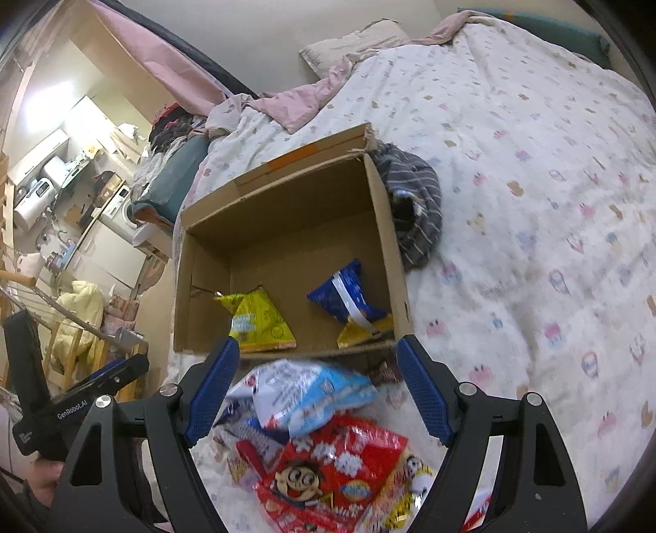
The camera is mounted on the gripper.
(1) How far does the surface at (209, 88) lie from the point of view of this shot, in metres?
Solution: The depth is 0.837 metres.
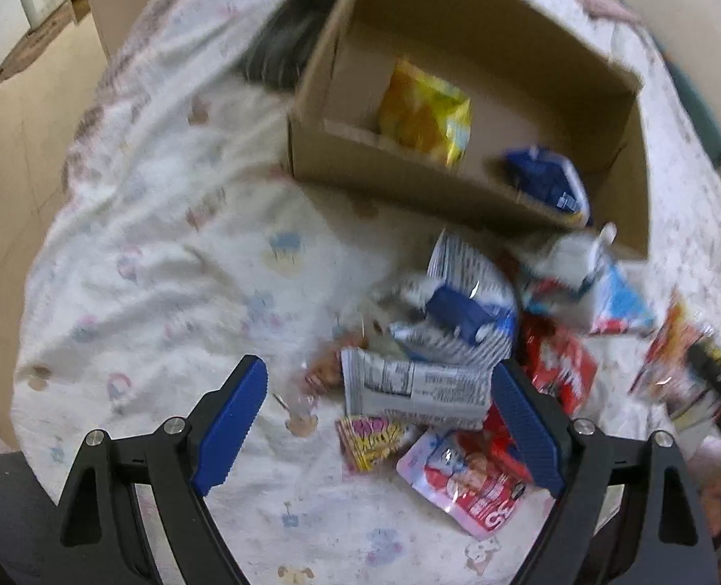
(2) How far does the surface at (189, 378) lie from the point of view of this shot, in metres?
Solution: The depth is 0.164 metres.
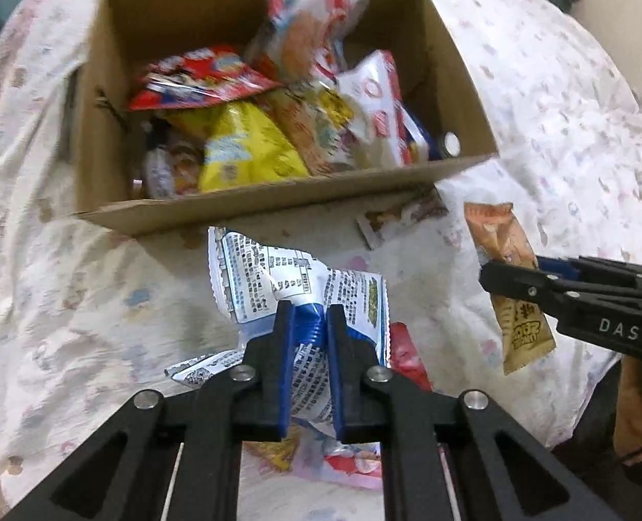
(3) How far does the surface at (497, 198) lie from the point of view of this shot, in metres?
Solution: The depth is 0.286 metres.
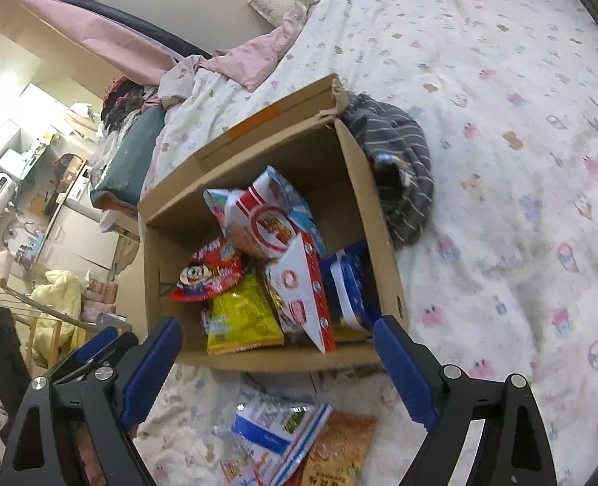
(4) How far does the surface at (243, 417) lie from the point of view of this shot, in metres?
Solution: The depth is 0.207 metres.
